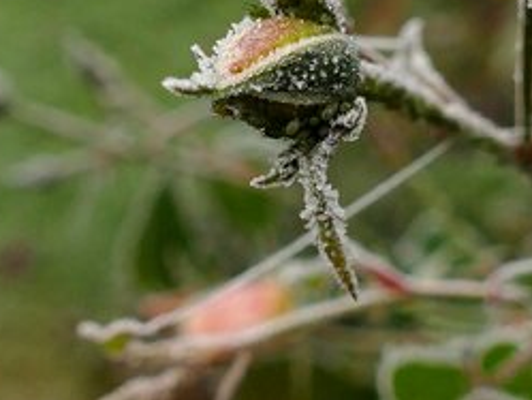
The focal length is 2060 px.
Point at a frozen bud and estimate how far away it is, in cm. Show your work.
Pixel: (278, 75)
Endpoints: (165, 82), (360, 73)
Size in the image = √((360 - 165)² + (82 - 73)²) = 195 px
True size ≈ 2.1 cm
Distance from the camera = focal length × true size / size in the image = 2060 × 2.1 / 195 = 22.2 cm
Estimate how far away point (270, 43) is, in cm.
22.0
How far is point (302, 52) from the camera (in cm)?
22.0
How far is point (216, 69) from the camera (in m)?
0.22
